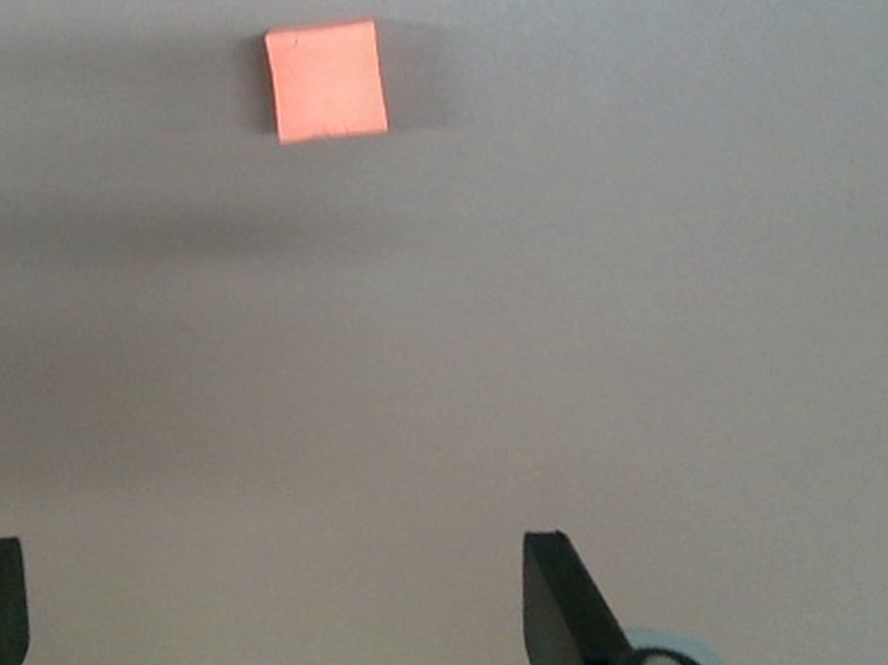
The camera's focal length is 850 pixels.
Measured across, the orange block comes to 5.9 cm.
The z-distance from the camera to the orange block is 48.0 cm.
